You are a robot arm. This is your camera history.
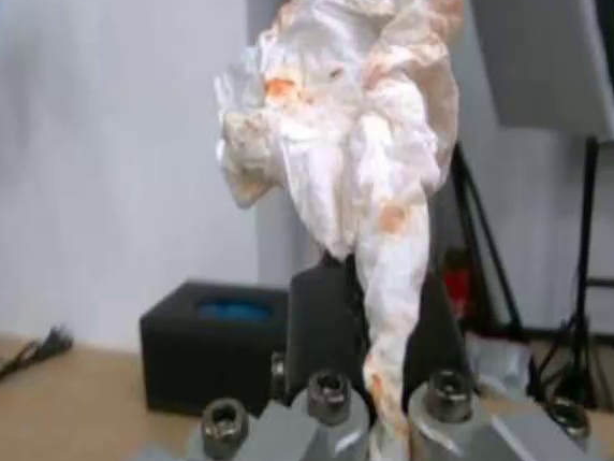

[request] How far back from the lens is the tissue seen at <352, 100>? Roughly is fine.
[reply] approx. 13 centimetres
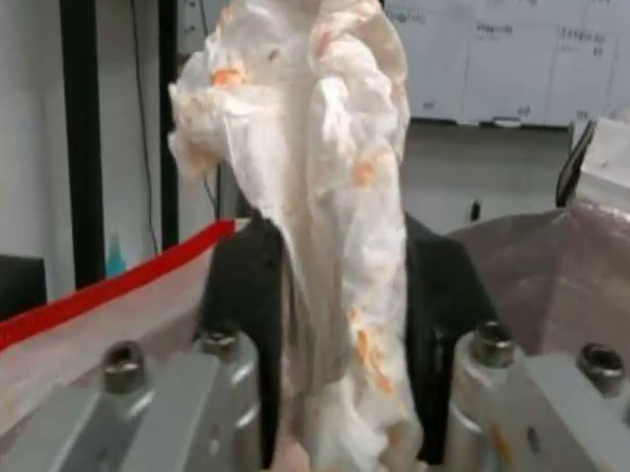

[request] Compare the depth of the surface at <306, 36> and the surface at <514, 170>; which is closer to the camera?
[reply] the surface at <306, 36>
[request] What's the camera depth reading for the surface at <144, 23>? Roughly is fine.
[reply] approx. 115 centimetres
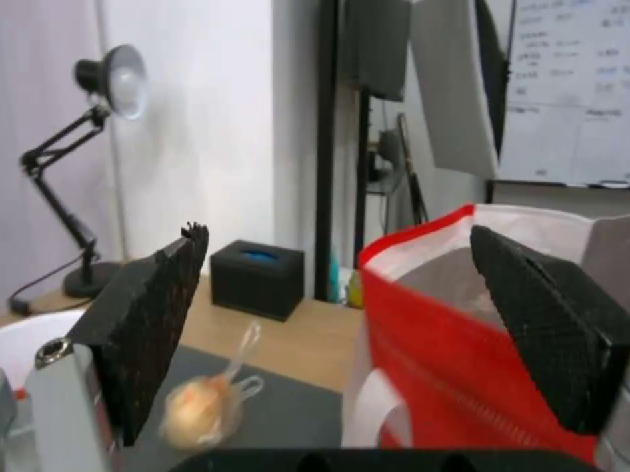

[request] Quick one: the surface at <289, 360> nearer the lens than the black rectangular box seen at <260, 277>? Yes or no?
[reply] yes
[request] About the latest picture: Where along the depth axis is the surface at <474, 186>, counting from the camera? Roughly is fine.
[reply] approx. 259 centimetres
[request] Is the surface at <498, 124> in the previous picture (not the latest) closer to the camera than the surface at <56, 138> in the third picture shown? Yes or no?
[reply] no
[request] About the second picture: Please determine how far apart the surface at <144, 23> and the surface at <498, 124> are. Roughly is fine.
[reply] approx. 206 centimetres
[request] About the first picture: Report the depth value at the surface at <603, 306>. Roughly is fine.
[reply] approx. 260 centimetres
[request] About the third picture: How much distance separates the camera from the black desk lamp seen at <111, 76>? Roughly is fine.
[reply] approx. 70 centimetres
